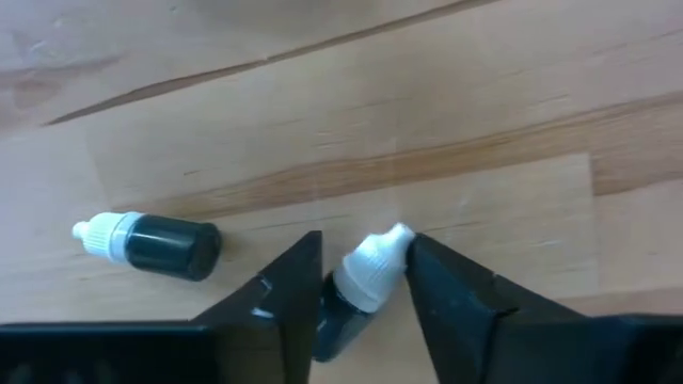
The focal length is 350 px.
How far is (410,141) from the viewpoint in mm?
97

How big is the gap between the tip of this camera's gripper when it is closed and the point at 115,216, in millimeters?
83

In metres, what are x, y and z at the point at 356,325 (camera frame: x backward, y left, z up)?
(-0.101, -0.005, -0.039)

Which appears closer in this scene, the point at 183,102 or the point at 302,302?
the point at 302,302

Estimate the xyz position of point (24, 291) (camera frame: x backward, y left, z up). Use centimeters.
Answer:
(-13.2, 12.2, -3.9)

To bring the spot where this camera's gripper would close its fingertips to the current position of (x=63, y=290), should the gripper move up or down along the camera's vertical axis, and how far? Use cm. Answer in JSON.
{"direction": "down", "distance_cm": 1.9}

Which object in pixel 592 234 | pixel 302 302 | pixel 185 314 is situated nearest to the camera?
pixel 302 302

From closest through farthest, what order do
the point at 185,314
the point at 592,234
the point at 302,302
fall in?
the point at 302,302 → the point at 592,234 → the point at 185,314

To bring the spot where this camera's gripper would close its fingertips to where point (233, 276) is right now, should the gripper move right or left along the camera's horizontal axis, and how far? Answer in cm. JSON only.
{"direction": "left", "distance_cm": 4.7}

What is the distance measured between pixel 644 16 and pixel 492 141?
44 millimetres

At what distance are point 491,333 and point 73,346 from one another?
0.192ft

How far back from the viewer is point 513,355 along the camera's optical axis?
0.173ft

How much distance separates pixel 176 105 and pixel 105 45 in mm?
28

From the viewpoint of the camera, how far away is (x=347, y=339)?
103 mm

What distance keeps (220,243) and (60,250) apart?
64 mm

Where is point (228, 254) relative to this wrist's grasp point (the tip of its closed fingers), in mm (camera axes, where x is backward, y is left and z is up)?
(-6, 48, -2)

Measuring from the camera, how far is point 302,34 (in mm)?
95

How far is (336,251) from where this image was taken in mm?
108

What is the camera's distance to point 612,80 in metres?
0.086

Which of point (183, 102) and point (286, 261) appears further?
point (183, 102)

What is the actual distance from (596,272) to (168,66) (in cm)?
13.8

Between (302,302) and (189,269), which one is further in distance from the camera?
(189,269)

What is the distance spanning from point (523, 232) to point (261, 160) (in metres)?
0.079

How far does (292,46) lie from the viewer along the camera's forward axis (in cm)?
9.6

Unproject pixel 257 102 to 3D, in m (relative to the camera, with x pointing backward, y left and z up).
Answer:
(-0.101, 0.024, 0.026)

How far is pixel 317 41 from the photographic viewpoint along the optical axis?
95 millimetres

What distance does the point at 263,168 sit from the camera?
106 mm
